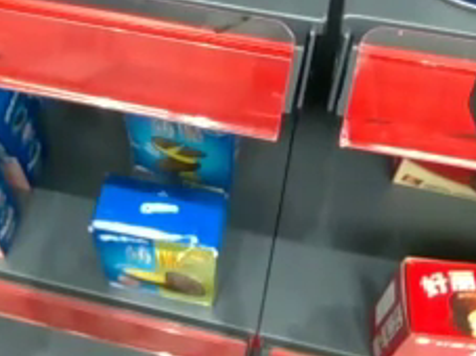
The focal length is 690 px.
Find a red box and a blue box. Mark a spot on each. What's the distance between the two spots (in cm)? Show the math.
Red box: pixel (464, 321), depth ≈ 48.2 cm
Blue box: pixel (156, 227), depth ≈ 51.0 cm
Offset across the image ≈ 22.4 cm
Depth offset = 51.0 − 48.2 = 2.8 cm
Distance = √(offset across the image² + depth offset²) = √(22.4² + 2.8²) = 22.6 cm
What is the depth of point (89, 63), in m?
0.28
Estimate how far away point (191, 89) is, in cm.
27.1
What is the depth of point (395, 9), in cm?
25.7
